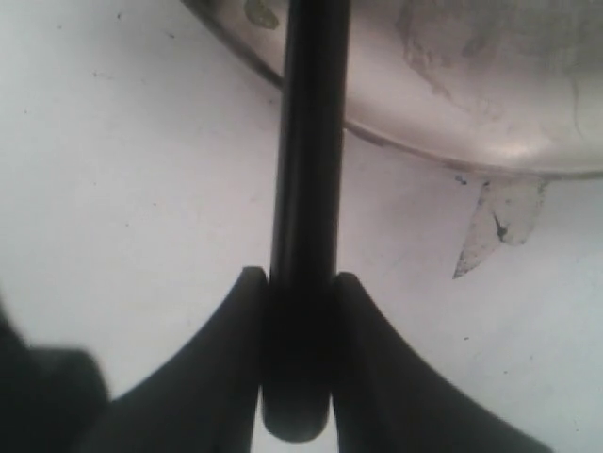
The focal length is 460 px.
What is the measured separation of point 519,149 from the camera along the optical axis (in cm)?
13.2

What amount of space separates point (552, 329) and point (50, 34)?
18.4 centimetres

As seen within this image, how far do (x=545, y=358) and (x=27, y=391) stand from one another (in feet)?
0.642

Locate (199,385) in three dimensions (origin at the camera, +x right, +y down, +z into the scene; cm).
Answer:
(-1.5, 2.7, 7.2)

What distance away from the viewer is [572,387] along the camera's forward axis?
0.581 ft

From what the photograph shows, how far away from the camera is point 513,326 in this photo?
16.5 cm

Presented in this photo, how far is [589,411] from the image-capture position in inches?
7.18

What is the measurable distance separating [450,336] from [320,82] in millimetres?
110

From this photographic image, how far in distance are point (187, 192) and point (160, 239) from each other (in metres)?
0.020

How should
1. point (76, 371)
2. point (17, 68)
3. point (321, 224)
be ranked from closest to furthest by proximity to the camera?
1. point (321, 224)
2. point (17, 68)
3. point (76, 371)

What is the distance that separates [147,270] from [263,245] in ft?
0.133

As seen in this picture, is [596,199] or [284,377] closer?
[284,377]

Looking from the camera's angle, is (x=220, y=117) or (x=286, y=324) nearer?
(x=286, y=324)

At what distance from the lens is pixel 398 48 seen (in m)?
0.123

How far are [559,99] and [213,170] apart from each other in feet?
0.324

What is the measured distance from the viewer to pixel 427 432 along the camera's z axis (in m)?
0.061

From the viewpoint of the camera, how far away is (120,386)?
18.0 cm

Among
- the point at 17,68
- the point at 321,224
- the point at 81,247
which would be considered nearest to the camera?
the point at 321,224

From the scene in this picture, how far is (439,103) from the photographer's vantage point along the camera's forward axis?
0.128 m

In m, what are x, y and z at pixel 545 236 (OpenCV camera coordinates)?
(0.078, 0.009, 0.149)

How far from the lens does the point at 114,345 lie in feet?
0.561

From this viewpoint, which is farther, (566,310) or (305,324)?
(566,310)

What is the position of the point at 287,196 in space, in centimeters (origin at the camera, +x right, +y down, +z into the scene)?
(-0.3, -0.2, 10.5)
